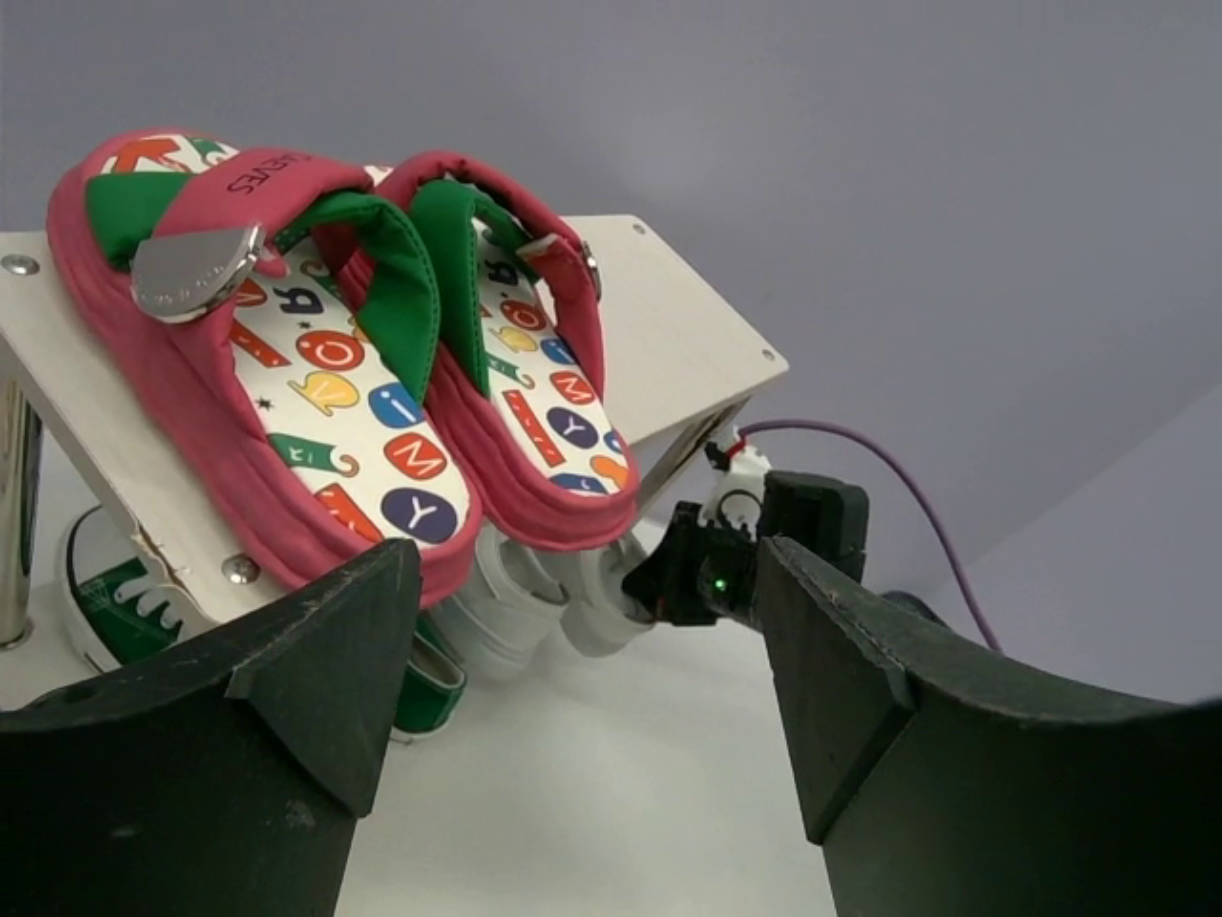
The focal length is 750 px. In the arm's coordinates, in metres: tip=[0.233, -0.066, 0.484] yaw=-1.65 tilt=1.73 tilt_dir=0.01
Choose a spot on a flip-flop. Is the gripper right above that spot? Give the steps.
Flip-flop: pixel (308, 438)
Where the gripper would land: (435, 737)
Offset right in the picture ≈ -0.062 m
Offset up in the picture ≈ 0.093 m
Picture right, in the arm's axes = (cos(yaw), sin(yaw)) = (cos(-1.65), sin(-1.65)) = (-0.079, -0.997)
Picture up, in the arm's axes = (-sin(yaw), cos(yaw)) = (0.997, -0.079)
Move = offset right · picture right + offset up · picture up = -0.062 · (-0.079, -0.997) + 0.093 · (0.997, -0.079) = (0.098, 0.054) m
Goal = tip + move = (0.233, -0.066) + (0.098, 0.054) = (0.331, -0.012) m
Length of the move = √(0.098² + 0.054²) = 0.112 m
Lined up (within 0.02 m)? 0.112 ≥ 0.02, so no
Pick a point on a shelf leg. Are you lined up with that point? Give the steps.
Shelf leg: pixel (14, 478)
Where the gripper would land: (435, 737)
Offset right in the picture ≈ -0.179 m
Offset up in the picture ≈ 0.160 m
Picture right, in the arm's axes = (cos(yaw), sin(yaw)) = (cos(-1.65), sin(-1.65)) = (-0.079, -0.997)
Picture up, in the arm's axes = (-sin(yaw), cos(yaw)) = (0.997, -0.079)
Move = offset right · picture right + offset up · picture up = -0.179 · (-0.079, -0.997) + 0.160 · (0.997, -0.079) = (0.174, 0.166) m
Goal = tip + move = (0.233, -0.066) + (0.174, 0.166) = (0.407, 0.100) m
Length of the move = √(0.174² + 0.166²) = 0.240 m
Lined up (within 0.02 m)? 0.240 ≥ 0.02, so no
